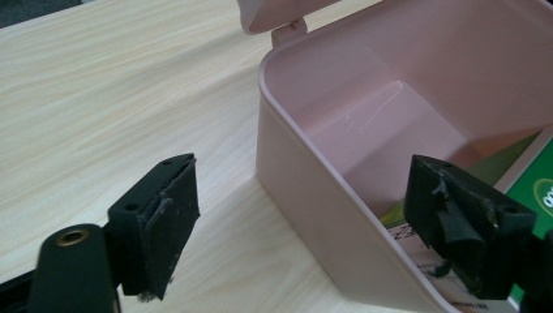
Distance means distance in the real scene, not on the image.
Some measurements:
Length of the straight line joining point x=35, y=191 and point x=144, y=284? Between point x=35, y=191 and point x=144, y=284, the distance is 23.1 centimetres.
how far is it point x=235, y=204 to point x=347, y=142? The segment joining point x=235, y=204 and point x=347, y=142 has a length of 12.4 centimetres.
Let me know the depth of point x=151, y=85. From the look of it, point x=151, y=85 is 28.4 centimetres from the camera.
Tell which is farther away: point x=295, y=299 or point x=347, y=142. Between point x=347, y=142 and point x=295, y=299, the one that lies farther from the camera is point x=347, y=142.
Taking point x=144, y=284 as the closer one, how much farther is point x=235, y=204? Behind point x=144, y=284, at a greater camera distance, sits point x=235, y=204, by 17.5 centimetres.
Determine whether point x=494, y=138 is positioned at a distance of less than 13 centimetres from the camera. no
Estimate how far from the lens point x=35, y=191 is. Relative to the camera, point x=35, y=191 sits at a depth of 22.8 centimetres.
